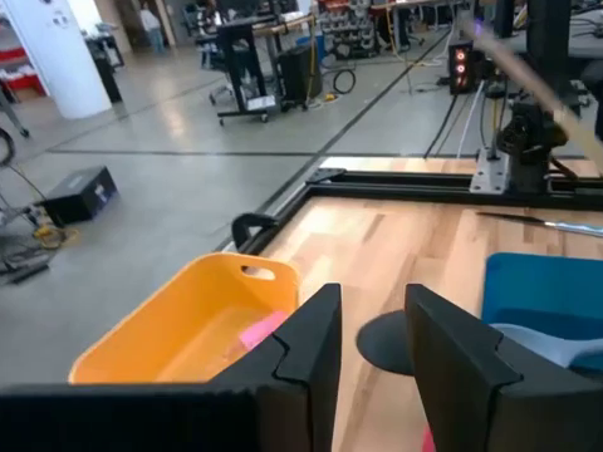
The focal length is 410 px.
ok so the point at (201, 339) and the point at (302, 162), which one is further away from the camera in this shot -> point at (302, 162)
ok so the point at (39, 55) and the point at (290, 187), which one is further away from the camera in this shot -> point at (39, 55)
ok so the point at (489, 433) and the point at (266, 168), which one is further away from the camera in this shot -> point at (266, 168)
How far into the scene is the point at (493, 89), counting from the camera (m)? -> 1.08
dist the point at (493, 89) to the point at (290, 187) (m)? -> 1.83
